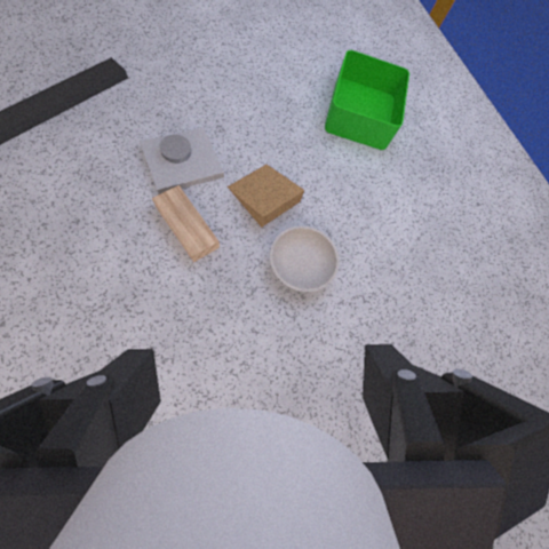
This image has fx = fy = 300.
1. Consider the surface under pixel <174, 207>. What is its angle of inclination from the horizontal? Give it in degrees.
~0°
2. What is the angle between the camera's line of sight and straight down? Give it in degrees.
~20°
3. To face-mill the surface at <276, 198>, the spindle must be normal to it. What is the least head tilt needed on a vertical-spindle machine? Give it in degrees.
~20°
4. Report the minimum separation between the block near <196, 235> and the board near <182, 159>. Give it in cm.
~0.7 centimeters
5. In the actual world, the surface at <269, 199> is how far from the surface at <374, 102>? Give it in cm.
~25.7 centimeters
